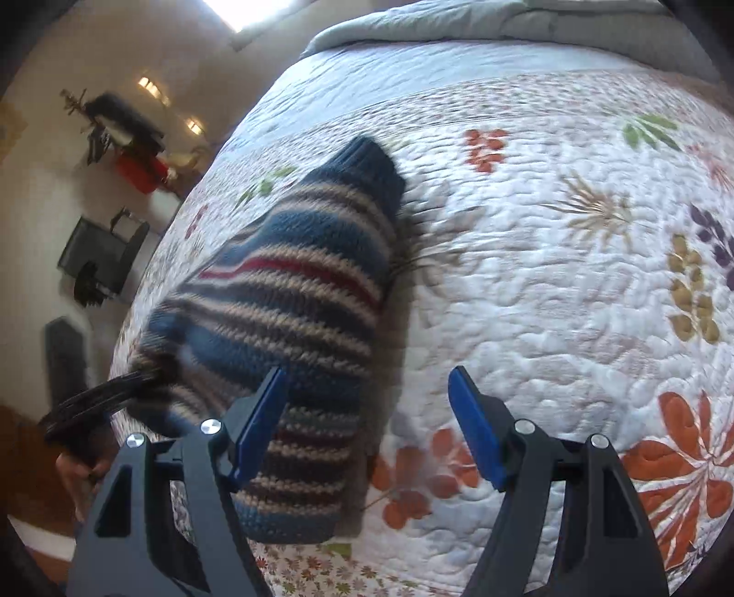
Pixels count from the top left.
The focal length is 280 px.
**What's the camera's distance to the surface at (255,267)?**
Around 17.4 centimetres.

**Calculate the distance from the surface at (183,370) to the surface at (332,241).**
About 17.8 centimetres.

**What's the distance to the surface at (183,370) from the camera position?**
The depth is 20.7 centimetres.

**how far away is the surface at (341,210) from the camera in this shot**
Estimated at 18.5 centimetres.

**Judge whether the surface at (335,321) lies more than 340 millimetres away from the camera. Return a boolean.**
false

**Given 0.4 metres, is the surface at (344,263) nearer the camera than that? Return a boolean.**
true

